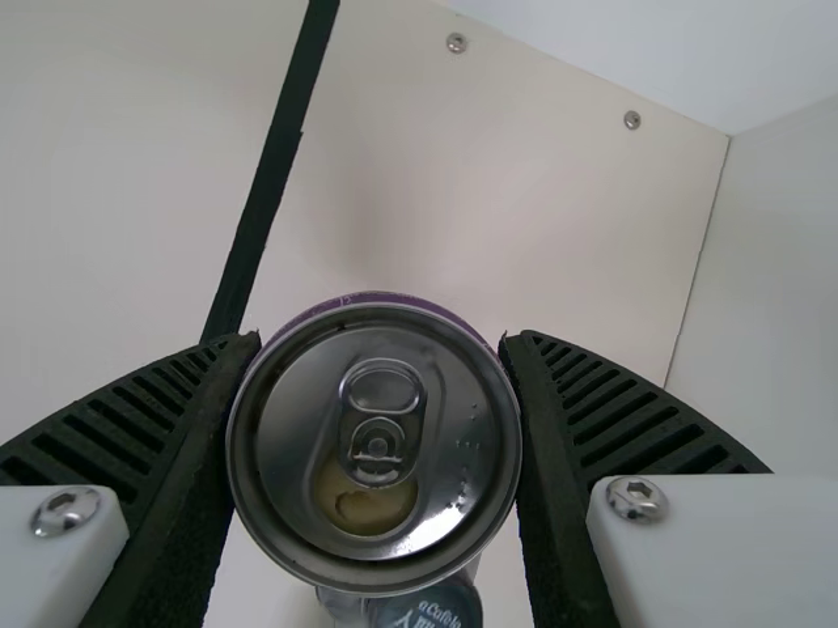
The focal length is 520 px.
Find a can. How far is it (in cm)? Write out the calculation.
Pixel: (373, 431)
Endpoints: (373, 293), (373, 597)
Size in pixels = 597 − 293 = 304 px
Real size ≈ 5.5 cm
Distance = focal length × real size / size in pixels = 520 × 5.5 / 304 = 9.4 cm
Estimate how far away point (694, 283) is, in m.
0.387
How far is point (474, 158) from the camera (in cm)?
34.8
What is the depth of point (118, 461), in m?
0.075
